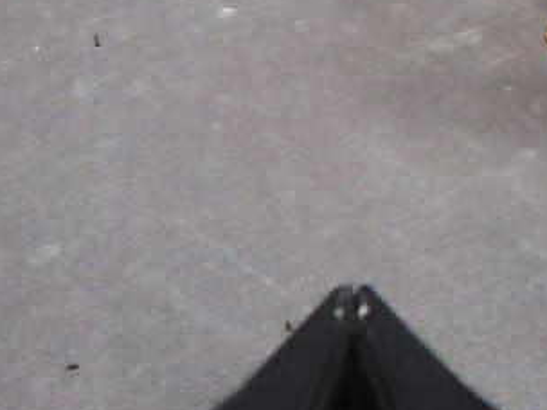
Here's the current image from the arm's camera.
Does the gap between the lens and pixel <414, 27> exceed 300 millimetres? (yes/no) yes
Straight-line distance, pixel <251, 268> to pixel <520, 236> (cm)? 10.3 centimetres
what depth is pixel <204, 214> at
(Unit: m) 0.338 metres
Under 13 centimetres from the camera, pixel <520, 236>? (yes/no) no
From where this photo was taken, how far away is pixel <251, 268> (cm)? 31.0 centimetres
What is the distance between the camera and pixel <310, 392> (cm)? 9.6 centimetres
